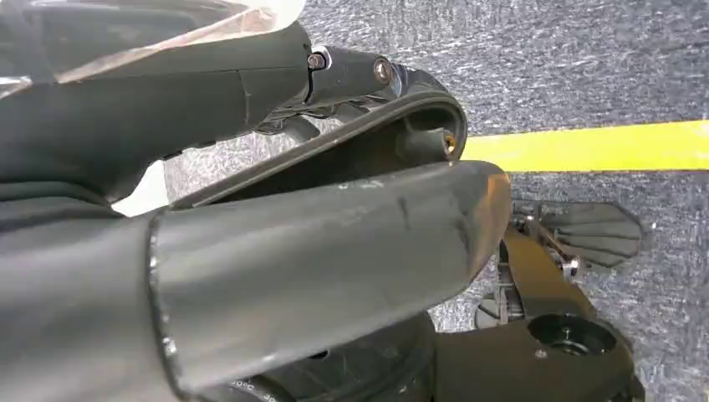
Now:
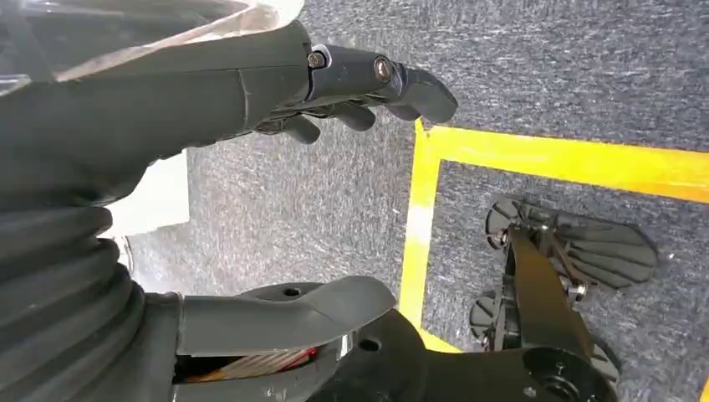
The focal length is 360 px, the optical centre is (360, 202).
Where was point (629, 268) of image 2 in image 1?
[618, 244]
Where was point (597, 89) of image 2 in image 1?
[553, 81]
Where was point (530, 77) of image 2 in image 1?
[490, 80]
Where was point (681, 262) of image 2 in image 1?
[665, 230]
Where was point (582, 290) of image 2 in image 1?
[575, 264]
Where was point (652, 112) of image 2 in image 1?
[607, 94]
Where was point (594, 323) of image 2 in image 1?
[596, 307]
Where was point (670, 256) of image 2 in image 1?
[653, 226]
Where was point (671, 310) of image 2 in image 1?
[666, 279]
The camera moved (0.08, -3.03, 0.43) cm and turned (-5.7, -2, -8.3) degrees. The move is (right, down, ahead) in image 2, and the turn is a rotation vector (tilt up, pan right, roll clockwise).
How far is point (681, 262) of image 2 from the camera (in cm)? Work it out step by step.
In image 1: (665, 230)
Lens distortion: small
With the camera's turn undone = (665, 230) rotated by (5.7, 2, 8.3) degrees = (679, 240)
Parallax in y = 240 − 262 = -22 px
Pixels from centre = 240 − 202 = 38 px
Depth = (focal length × move down − pixels from centre × move ahead) ÷ parallax = (360 × (-3.03) − 38 × 0.43) ÷ (-22) = (-1090.8 − 16.34) ÷ (-22) = -1107.14 ÷ (-22) = 50.3 cm
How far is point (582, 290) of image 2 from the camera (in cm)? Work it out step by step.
In image 1: (575, 264)
Lens distortion: small
With the camera's turn undone = (575, 264) rotated by (5.7, 2, 8.3) degrees = (580, 260)
Parallax in y = 260 − 290 = -30 px
Pixels from centre = 260 − 202 = 58 px
Depth = (focal length × move down − pixels from centre × move ahead) ÷ parallax = (360 × (-3.03) − 58 × 0.43) ÷ (-30) = (-1090.8 − 24.94) ÷ (-30) = -1115.74 ÷ (-30) = 37.2 cm
